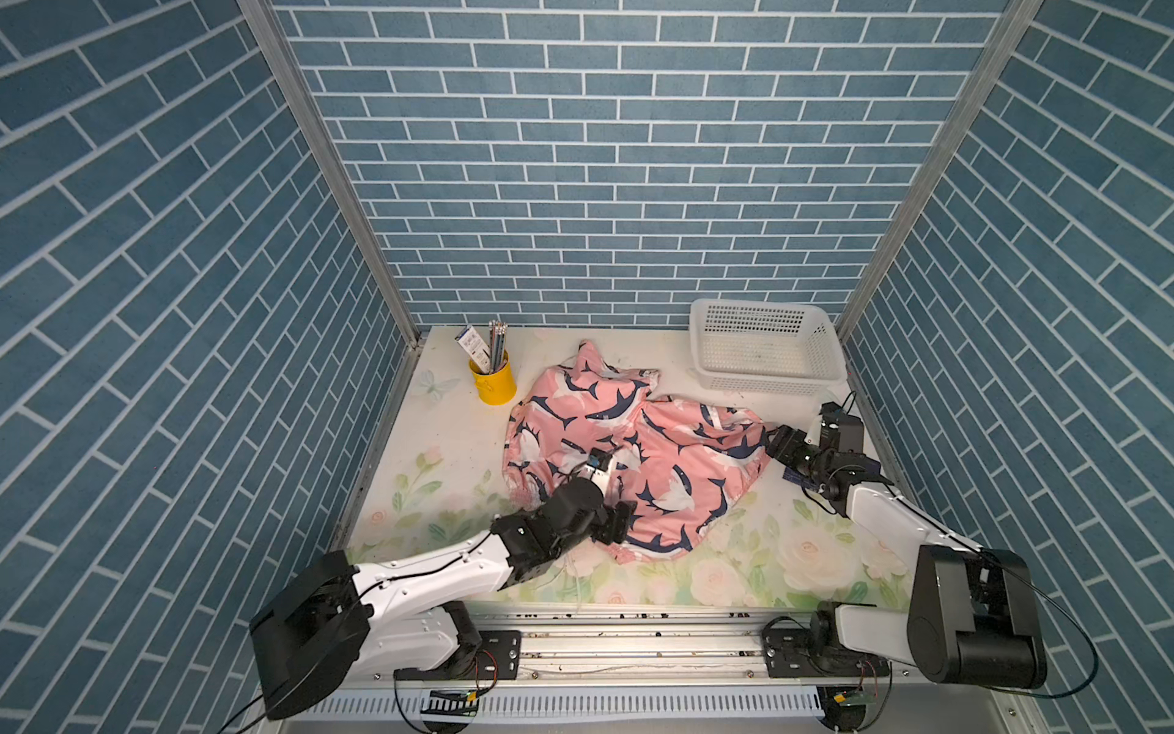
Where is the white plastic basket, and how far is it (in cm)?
(748, 347), 121.4 cm
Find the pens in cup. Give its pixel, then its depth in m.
(497, 330), 0.998 m
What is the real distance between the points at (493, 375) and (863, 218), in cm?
90.5
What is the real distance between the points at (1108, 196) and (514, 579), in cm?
93.6
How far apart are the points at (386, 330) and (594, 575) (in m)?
0.785
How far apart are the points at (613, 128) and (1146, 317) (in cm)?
82.4
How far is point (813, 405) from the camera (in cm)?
108.5
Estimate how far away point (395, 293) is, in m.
1.132
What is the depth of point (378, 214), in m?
0.992
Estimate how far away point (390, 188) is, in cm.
94.6
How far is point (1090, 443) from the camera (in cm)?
62.3
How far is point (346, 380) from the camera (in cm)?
96.9
